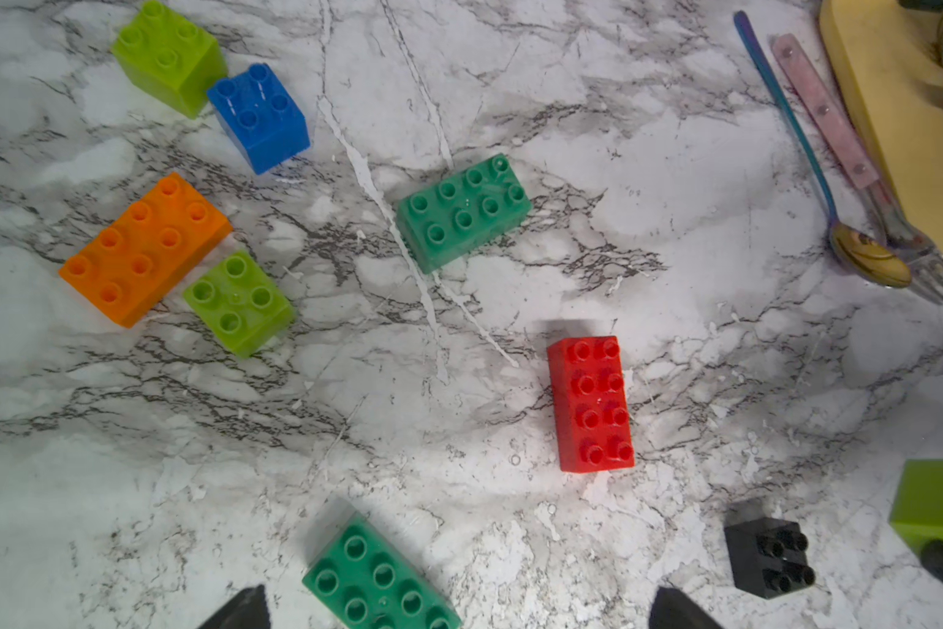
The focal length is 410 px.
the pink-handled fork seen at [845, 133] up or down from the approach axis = up
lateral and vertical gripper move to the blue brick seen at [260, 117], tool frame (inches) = 3.4 to the left and 4.0 up
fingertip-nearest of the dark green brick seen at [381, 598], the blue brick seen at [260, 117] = dark green brick
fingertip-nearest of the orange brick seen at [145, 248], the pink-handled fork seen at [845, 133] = orange brick
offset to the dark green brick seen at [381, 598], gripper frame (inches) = 1.2 to the left, 2.6 down and 2.0 forward
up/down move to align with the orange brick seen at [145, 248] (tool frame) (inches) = 2.1 up
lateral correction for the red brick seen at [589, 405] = right
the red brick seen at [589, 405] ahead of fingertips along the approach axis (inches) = 4.4
